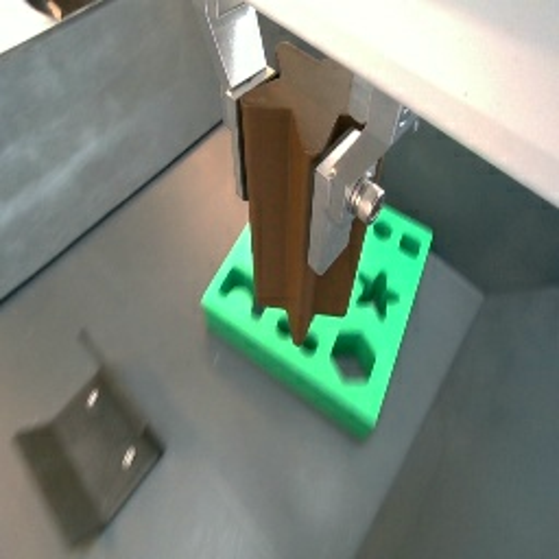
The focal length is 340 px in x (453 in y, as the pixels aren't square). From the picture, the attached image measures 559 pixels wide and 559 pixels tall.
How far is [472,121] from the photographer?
0.217ft

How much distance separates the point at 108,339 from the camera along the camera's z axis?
1.490ft

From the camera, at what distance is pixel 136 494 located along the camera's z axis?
14.78 inches

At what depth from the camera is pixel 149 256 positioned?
0.512 metres

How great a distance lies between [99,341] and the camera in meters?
0.453

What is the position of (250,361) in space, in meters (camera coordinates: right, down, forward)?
(-0.030, 0.080, 0.444)

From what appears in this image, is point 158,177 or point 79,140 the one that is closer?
point 79,140

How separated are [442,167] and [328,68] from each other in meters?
0.398

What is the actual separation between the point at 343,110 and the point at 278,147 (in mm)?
27

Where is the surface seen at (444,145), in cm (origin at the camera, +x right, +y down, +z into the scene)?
(22.9, -13.5, 45.2)

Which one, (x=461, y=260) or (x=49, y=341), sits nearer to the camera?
(x=49, y=341)

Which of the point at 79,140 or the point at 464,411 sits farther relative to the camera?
the point at 79,140

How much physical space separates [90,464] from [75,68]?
0.432 m

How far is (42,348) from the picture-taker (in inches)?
17.64

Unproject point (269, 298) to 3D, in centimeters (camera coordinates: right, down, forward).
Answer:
(-0.2, 0.8, 18.6)

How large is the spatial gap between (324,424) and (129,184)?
41.4 cm

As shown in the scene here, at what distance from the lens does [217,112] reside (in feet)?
2.088

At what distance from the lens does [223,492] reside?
37.8 centimetres

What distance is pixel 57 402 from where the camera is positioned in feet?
1.369

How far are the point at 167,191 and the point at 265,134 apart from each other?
1.576 feet

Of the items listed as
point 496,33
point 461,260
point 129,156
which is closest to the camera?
point 496,33

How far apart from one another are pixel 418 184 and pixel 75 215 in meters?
0.516

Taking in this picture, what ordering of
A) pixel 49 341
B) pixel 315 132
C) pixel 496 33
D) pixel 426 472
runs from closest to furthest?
pixel 496 33 → pixel 315 132 → pixel 426 472 → pixel 49 341
